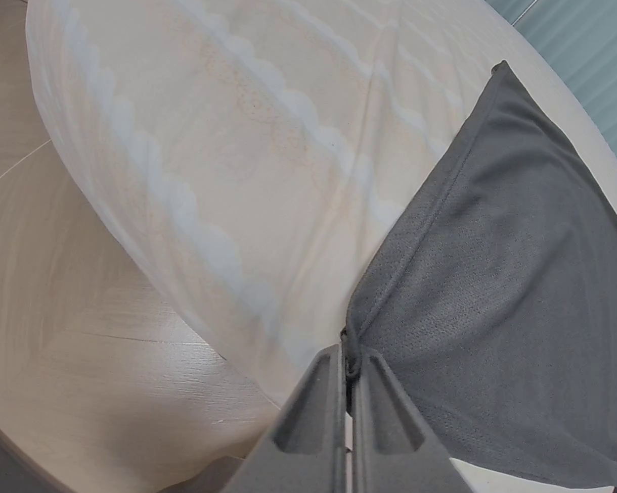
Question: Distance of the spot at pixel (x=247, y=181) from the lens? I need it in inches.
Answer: 4.4in or so.

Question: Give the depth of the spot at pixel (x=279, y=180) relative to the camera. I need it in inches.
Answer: Close to 4.5in.

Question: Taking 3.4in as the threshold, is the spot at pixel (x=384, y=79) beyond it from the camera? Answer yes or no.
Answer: Yes.

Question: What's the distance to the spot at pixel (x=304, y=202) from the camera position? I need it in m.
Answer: 0.114m.

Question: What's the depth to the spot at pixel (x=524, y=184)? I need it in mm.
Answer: I'd estimate 157mm.

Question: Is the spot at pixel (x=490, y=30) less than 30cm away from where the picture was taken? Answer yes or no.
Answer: No.

